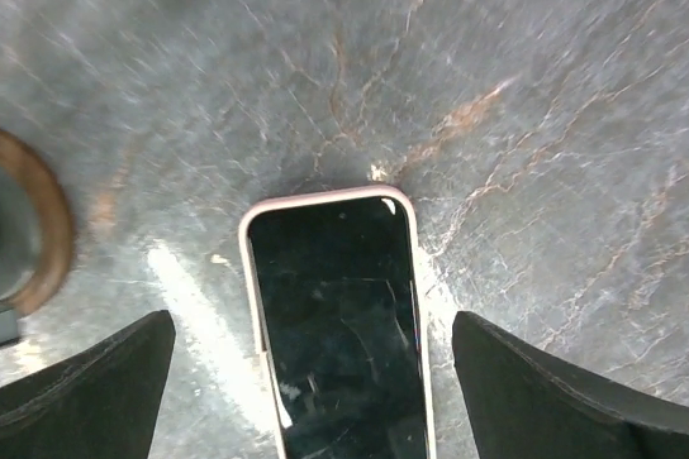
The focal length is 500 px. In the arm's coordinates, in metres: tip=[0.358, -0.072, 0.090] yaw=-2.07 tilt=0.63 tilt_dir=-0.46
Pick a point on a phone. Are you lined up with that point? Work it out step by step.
Phone: pixel (338, 319)
Where the gripper would land if it went straight down: (318, 266)
Error right in the picture ≈ 0.009 m
Error up in the picture ≈ -0.025 m
Picture right, in the arm's axes = (cos(yaw), sin(yaw)) = (cos(-2.07), sin(-2.07)) = (-0.479, -0.878)
Picture up, in the arm's axes = (-sin(yaw), cos(yaw)) = (0.878, -0.479)
Move = error right × picture right + error up × picture up = 0.009 × (-0.479, -0.878) + (-0.025) × (0.878, -0.479) = (-0.026, 0.004) m
Goal = tip + move = (0.358, -0.072) + (-0.026, 0.004) = (0.332, -0.068) m
Distance to move = √((-0.026)² + 0.004²) = 0.026 m
Lined up (within 0.02 m)? 0.026 ≥ 0.02, so no
